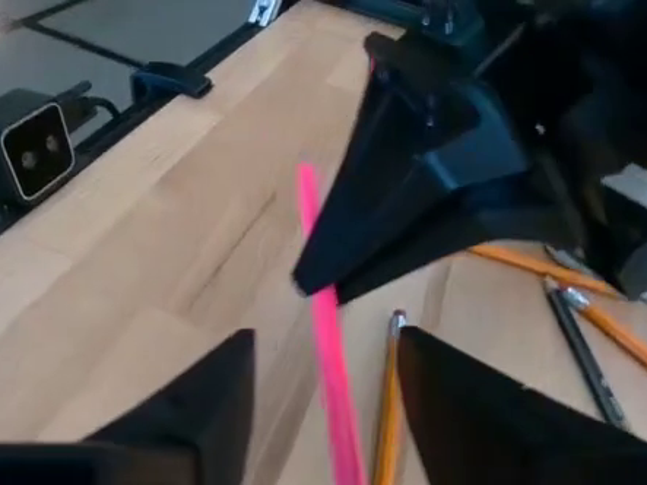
1. After rotating the image 360 degrees, does the pink pencil located at [324, 307] appear to the left of the orange pencil located at [638, 349]?
Yes
2. If the dark pencil located at [603, 396] were dragged vertically to the bottom of the photo, would the bottom-left quarter contain it?
No
3. Of two statements, 'the orange pencil located at [638, 349] is left of the centre' and 'the orange pencil located at [638, 349] is right of the centre', which is true, the first or the second?
The second
4. A curtain drawn across the picture starting from the left side would cover which first, the dark pencil located at [603, 396] or the pink pencil located at [324, 307]?
The pink pencil
